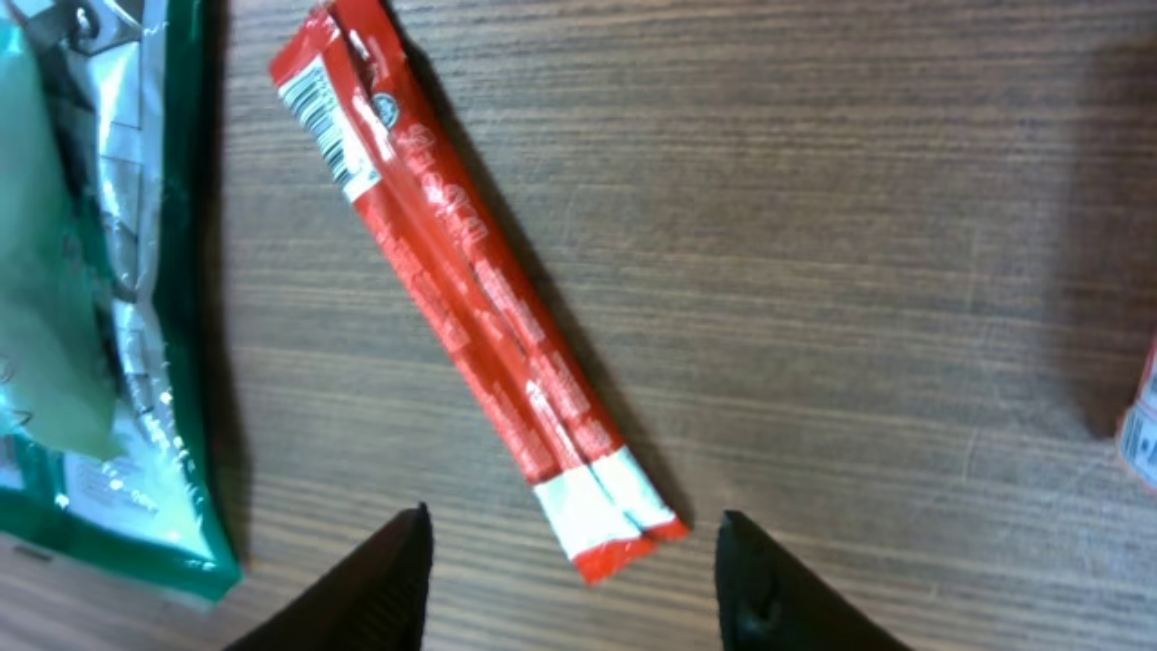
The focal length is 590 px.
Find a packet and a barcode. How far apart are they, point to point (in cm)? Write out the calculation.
Packet: at (344, 75), depth ≈ 13.3 cm
Barcode: at (308, 93), depth ≈ 13.7 cm
Gap across the image ≈ 1.0 cm
Depth gap = 13.7 - 13.3 = 0.4 cm
Straight-line distance = sqrt(gap across the image^2 + depth gap^2) = sqrt(1.0^2 + 0.4^2) = 1.1 cm
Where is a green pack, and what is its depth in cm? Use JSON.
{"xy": [111, 505], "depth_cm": 20.6}
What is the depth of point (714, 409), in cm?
14.0
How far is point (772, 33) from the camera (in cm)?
11.2
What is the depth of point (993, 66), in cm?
10.3
